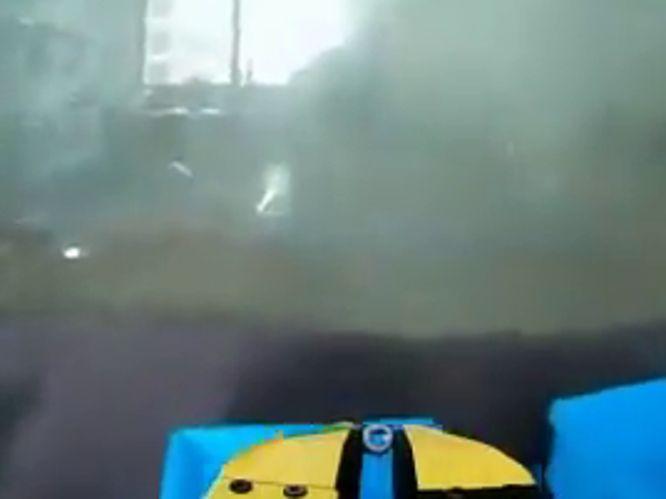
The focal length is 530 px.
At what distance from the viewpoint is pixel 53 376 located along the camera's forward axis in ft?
1.09

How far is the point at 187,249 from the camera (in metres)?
0.42

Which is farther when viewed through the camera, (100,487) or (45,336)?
(45,336)

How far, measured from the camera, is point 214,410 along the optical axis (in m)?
0.32

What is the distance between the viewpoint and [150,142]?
388 millimetres

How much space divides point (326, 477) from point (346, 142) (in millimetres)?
332

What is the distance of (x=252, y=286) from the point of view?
431mm

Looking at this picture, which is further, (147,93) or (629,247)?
(629,247)

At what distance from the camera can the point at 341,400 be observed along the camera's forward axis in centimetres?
33.4

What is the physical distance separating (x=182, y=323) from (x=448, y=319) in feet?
0.74

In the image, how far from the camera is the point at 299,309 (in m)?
0.44

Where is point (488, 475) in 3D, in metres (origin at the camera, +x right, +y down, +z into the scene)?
(0.027, 0.041, 0.086)

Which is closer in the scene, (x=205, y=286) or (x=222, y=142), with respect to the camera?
(x=222, y=142)

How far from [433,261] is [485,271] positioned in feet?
0.16

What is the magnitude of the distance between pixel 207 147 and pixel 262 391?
0.607 ft

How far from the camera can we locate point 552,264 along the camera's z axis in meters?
0.44

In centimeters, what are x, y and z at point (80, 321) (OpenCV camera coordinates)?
(-21.7, 6.5, 41.4)

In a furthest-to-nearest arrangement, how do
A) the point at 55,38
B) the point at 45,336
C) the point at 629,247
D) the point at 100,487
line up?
the point at 629,247 > the point at 45,336 > the point at 55,38 > the point at 100,487

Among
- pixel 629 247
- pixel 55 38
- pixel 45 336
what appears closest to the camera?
pixel 55 38

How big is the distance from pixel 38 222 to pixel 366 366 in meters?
0.30

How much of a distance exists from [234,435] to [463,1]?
13.26 inches

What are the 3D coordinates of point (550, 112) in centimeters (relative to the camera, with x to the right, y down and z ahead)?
(17.6, -11.0, 39.2)

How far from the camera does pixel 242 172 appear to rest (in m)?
0.40
